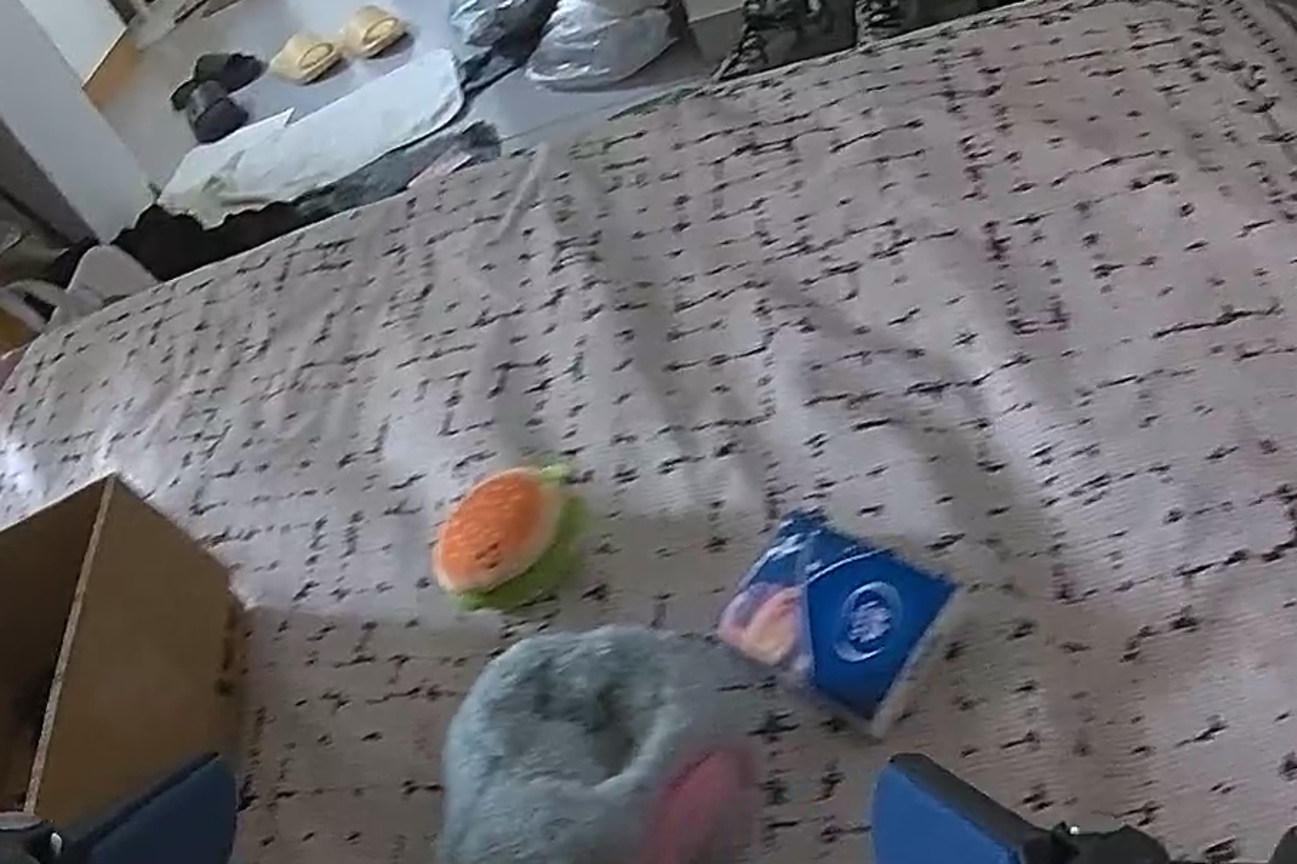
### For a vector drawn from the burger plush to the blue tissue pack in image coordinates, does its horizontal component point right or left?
Right.

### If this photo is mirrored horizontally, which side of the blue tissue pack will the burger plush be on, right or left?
Right.

